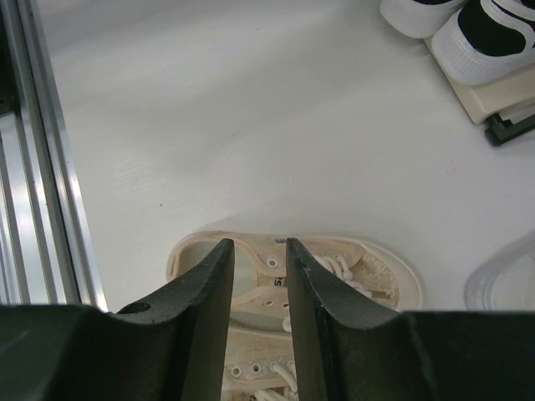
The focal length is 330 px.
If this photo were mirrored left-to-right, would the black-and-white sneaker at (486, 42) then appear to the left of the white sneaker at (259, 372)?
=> yes
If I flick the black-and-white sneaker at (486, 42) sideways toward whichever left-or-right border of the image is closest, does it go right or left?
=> right
